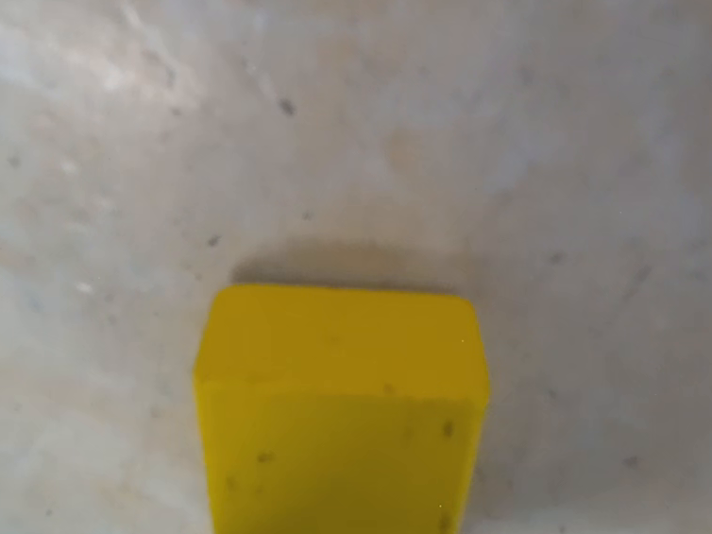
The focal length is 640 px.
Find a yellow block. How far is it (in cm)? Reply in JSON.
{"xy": [343, 390], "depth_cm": 6.1}
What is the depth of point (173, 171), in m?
0.065
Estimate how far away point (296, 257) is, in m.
0.069
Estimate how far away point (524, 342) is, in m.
0.073
